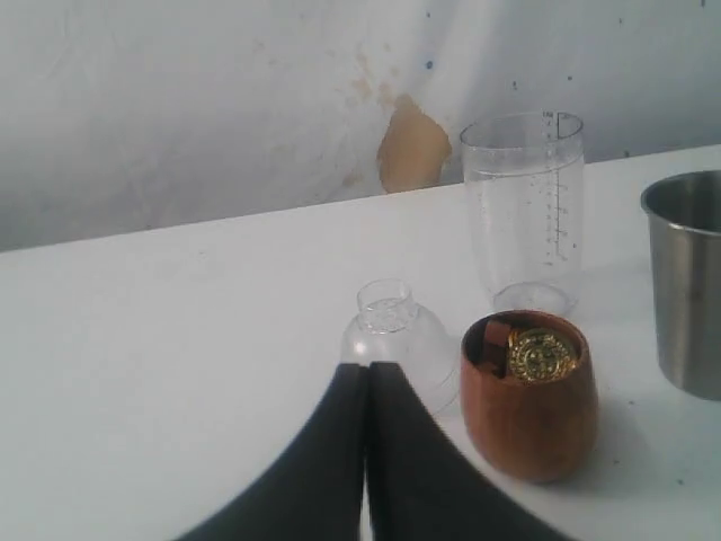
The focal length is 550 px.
<question>Would the robot find the brown cup at (534, 431) too wide for its fingers, which open to 20 centimeters?
Options: No | Yes</question>
<answer>No</answer>
<question>Image-space vertical direction needed to move the frosted cup at (522, 158) onto the brown cup at (534, 431): up or down?
Options: up | down</question>
<answer>down</answer>
